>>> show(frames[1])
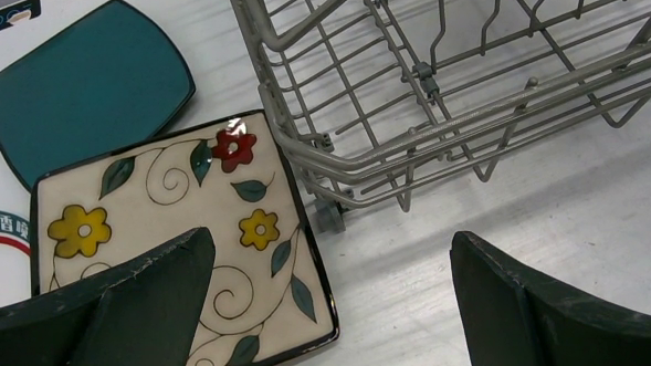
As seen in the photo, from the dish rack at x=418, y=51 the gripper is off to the left.
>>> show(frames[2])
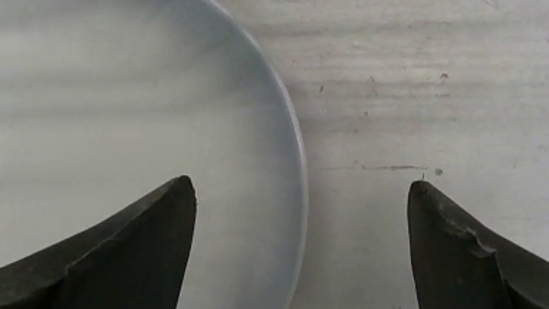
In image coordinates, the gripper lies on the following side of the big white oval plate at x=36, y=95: right.
